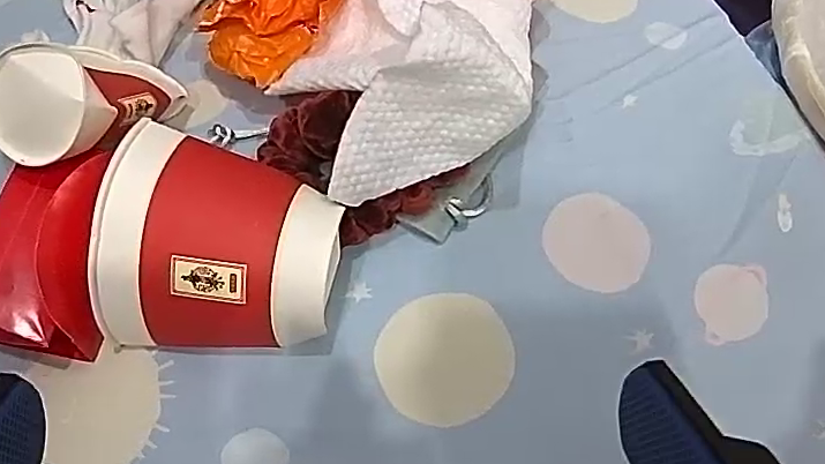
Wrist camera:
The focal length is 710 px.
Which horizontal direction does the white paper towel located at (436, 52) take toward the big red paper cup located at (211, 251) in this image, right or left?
Left.
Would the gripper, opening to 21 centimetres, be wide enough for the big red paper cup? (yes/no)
Yes.
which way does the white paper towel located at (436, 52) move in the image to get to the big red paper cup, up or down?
Down.
